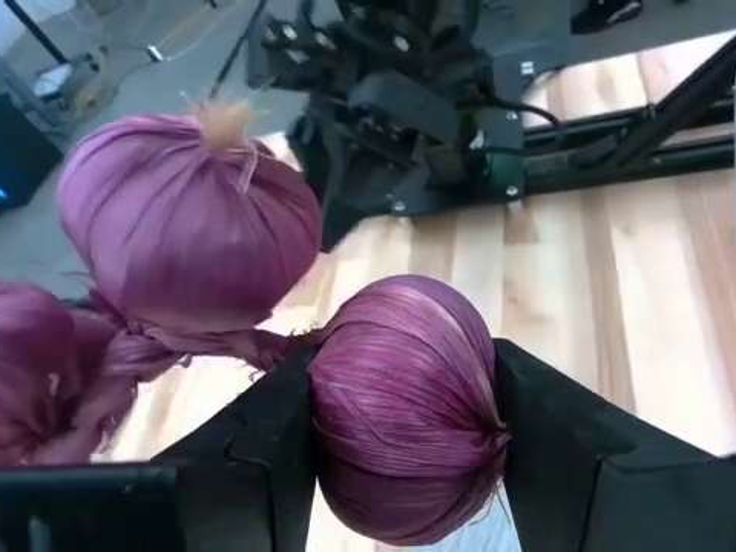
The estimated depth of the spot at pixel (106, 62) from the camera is 419 cm.
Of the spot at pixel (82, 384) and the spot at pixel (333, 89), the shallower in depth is the spot at pixel (82, 384).
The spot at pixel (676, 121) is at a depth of 38 cm.
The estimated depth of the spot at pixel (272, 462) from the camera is 7 cm.
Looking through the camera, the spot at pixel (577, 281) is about 40 cm away.
